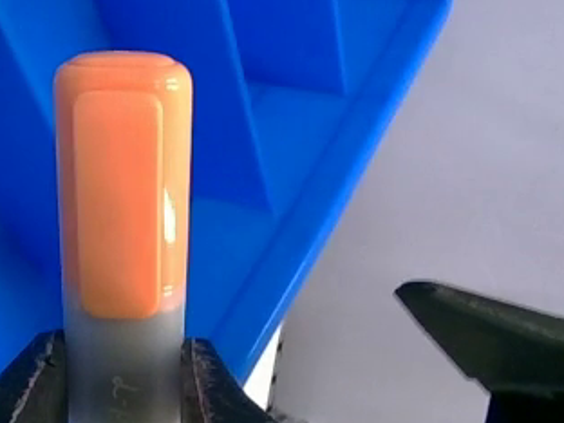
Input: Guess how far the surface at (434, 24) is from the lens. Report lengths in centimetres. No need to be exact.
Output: 40 cm
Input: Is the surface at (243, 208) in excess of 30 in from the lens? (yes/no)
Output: no
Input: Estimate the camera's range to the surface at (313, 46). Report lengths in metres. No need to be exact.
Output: 0.35 m
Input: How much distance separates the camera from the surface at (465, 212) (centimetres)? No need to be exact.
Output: 55 cm
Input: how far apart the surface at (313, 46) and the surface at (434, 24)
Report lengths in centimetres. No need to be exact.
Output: 8 cm
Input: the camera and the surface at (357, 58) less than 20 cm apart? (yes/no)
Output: no
